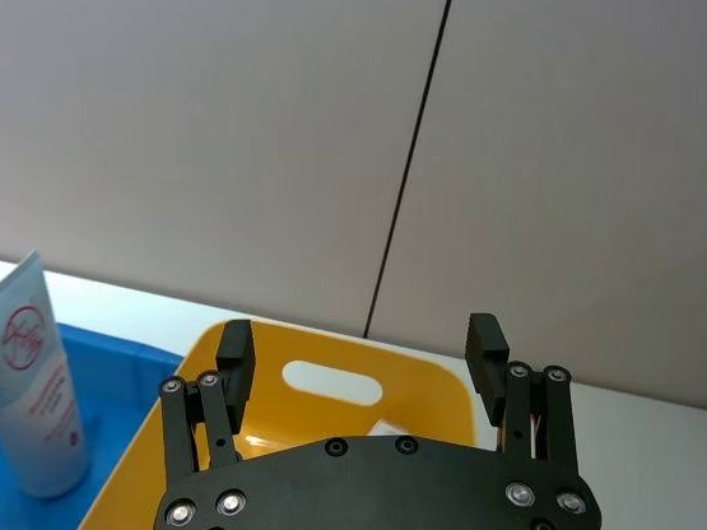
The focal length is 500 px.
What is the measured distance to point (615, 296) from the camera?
50.8 cm

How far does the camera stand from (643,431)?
51.5 centimetres

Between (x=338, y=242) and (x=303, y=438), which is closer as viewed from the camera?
(x=303, y=438)

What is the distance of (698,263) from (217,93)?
470mm

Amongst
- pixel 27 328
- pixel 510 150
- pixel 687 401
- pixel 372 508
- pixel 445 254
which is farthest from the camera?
pixel 687 401

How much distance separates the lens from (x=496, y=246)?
1.614 ft

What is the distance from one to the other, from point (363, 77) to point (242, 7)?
0.108 meters

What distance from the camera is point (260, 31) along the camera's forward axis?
0.398 meters

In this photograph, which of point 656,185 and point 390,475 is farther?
point 656,185

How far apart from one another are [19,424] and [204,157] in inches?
10.62

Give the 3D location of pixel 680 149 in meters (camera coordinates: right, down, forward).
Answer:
(0.271, -0.095, 0.417)

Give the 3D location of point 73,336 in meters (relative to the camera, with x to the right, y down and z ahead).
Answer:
(-0.218, 0.056, 0.381)

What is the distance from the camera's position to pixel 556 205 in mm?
460

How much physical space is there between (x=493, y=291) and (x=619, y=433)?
0.191 m

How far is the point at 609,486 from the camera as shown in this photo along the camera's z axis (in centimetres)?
44.7

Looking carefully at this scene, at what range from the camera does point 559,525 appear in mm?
97

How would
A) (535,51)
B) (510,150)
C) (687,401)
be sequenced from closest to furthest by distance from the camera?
(535,51) < (510,150) < (687,401)

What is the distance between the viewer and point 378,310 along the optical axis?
55.6cm

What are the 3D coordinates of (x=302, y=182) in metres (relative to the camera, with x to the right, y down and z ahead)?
(-0.048, -0.077, 0.472)

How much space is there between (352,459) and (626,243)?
17.63 inches

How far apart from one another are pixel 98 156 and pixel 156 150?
0.195 ft

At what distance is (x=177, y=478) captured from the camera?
12.3 cm

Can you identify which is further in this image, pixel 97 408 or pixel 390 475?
pixel 97 408
